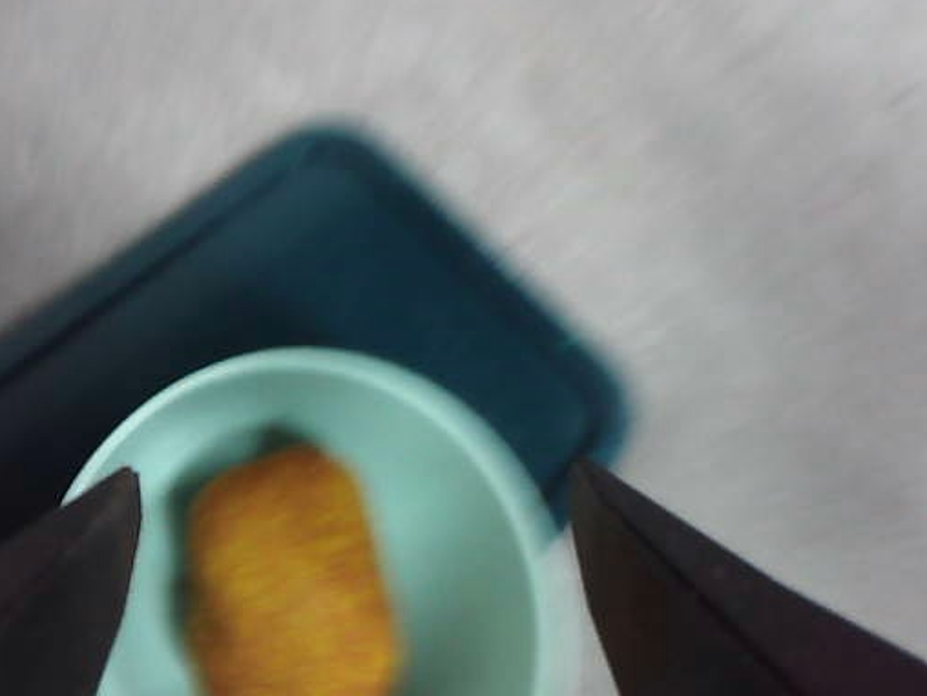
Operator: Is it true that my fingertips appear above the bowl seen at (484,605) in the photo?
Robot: Yes.
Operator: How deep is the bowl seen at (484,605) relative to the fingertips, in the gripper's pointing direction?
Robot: Measured along the approach axis, the fingertips are short of the bowl by 70 millimetres.
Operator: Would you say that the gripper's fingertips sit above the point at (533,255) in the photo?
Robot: No.
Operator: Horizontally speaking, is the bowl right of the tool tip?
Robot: yes
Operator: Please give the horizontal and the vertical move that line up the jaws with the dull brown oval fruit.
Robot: In the wrist camera view, aligning the jaws with the dull brown oval fruit takes a move of 17 millimetres to the left and 83 millimetres down.
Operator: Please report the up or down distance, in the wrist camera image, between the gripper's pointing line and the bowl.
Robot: In the gripper frame, the vertical correction needed to align with the bowl is 83 millimetres down.
